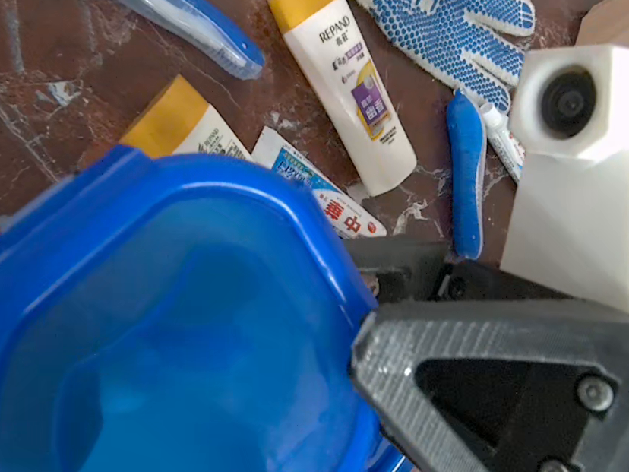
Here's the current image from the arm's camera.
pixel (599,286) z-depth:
16.7 cm.
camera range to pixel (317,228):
10.9 cm.
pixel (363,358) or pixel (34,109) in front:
Pixel (363,358).
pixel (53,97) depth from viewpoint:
20.6 cm.
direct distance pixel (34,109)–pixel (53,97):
0.9 cm.
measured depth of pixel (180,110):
21.7 cm.
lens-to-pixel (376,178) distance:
29.5 cm.
